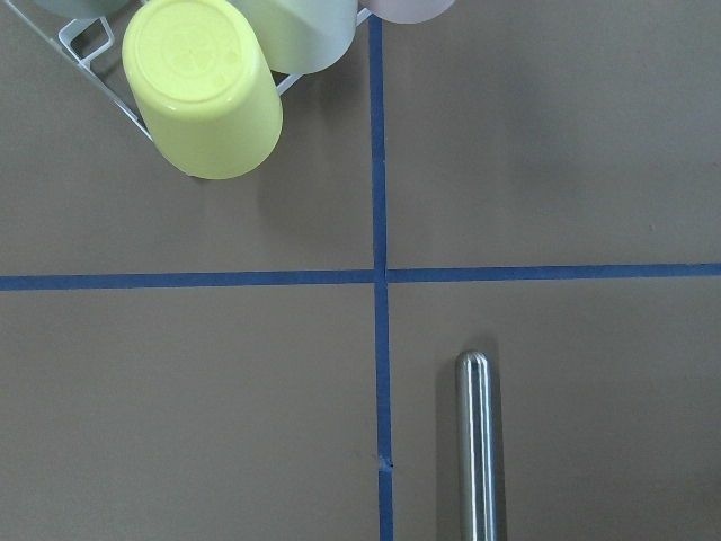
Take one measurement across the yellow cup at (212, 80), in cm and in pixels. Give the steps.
Physical size ≈ 5.9 cm
Opposite edges: (140, 110), (264, 60)
Apparent size = √((264 − 140)² + (110 − 60)²) = 134 px
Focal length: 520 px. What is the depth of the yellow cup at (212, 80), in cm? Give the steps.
Depth = focal length × physical size ÷ apparent size = 520 × 5.9 ÷ 134 = 22.9 cm
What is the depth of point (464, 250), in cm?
38.5
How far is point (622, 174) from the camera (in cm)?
39.4
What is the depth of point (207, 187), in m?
0.376
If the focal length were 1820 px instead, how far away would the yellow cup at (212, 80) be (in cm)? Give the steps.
Depth = focal length × physical size ÷ apparent size = 1820 × 5.9 ÷ 134 = 80.1 cm
